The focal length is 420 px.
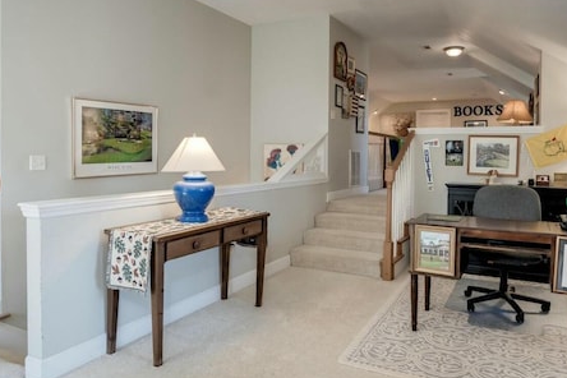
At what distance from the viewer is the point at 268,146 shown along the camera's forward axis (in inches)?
230

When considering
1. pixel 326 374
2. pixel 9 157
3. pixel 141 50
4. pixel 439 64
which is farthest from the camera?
pixel 439 64

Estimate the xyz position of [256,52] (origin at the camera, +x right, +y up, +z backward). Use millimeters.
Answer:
(-381, 1929, -5886)

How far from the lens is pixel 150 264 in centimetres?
253

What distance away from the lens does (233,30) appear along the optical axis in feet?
18.2

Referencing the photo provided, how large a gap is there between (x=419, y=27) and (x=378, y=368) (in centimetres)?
477

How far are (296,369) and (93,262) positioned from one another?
4.55 ft

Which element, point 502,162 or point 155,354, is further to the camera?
point 502,162

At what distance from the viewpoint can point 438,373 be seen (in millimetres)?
2476

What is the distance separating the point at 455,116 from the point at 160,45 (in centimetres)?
1010

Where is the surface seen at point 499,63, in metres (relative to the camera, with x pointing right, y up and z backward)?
(3.64, 2.12, -6.72)

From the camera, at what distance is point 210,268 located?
3.71 m

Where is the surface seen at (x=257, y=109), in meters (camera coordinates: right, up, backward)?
(-0.36, 1.13, -5.93)

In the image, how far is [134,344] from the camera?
117 inches

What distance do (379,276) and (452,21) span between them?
3440 millimetres

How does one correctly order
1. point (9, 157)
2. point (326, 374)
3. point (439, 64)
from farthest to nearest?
point (439, 64) → point (9, 157) → point (326, 374)

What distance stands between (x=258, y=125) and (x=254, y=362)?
150 inches

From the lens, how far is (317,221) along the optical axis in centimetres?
536

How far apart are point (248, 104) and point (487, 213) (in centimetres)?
359

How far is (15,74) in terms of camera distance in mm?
3415

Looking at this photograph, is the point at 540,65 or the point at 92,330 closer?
the point at 92,330

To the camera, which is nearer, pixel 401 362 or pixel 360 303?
pixel 401 362

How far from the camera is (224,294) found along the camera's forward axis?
3809mm
